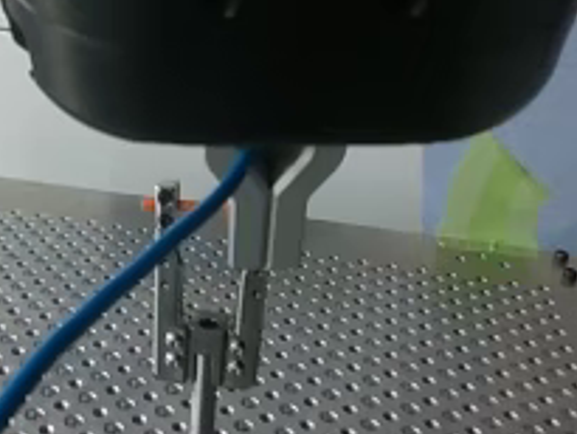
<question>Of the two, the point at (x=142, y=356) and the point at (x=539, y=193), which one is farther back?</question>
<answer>point at (x=539, y=193)</answer>
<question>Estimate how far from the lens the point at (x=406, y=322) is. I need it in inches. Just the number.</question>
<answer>21.0</answer>
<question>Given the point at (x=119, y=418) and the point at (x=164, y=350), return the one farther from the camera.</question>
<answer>point at (x=119, y=418)</answer>
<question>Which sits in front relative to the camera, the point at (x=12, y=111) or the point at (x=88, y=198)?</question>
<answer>point at (x=88, y=198)</answer>
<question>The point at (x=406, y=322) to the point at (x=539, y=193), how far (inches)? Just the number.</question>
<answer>7.8</answer>
